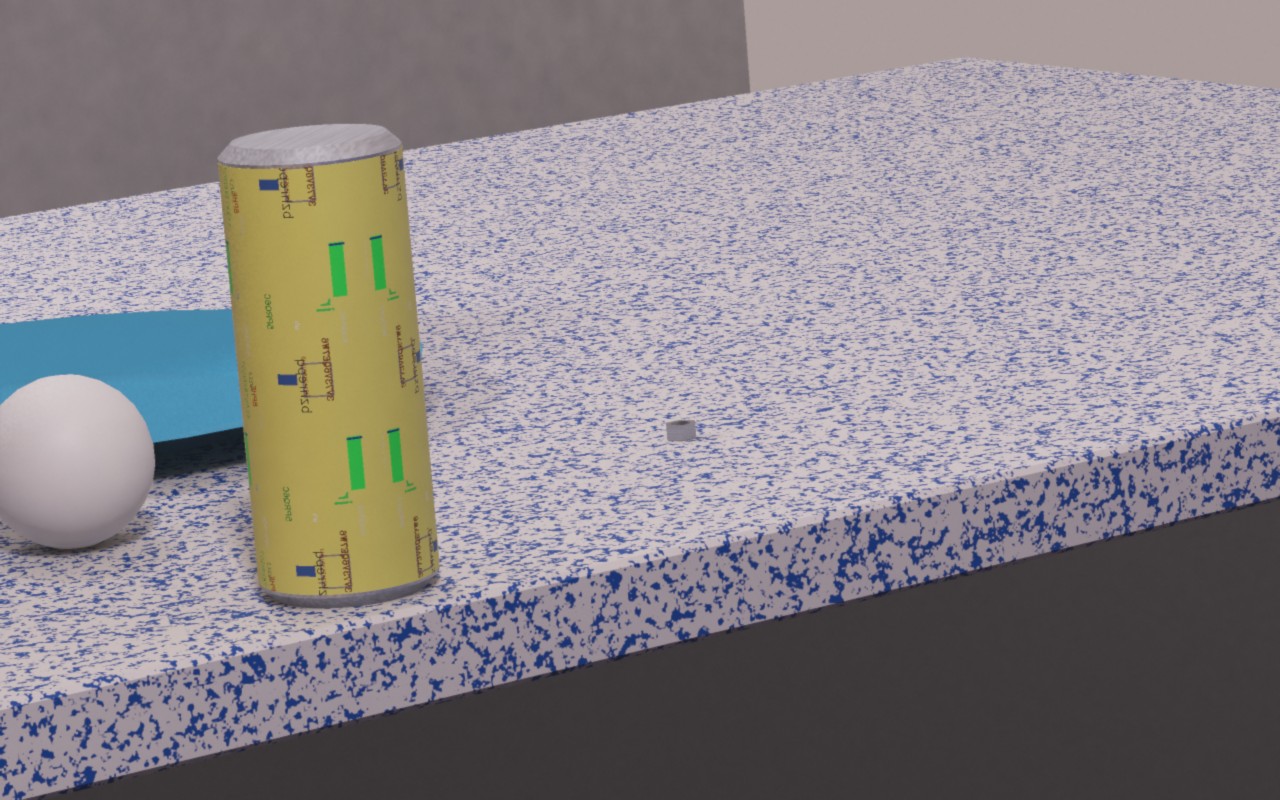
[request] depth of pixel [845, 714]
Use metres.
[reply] 4.69 m.
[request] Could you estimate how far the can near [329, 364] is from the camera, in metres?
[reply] 1.30 m.
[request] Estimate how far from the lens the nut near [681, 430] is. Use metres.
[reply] 1.50 m.
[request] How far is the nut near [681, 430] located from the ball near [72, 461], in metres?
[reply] 0.22 m.
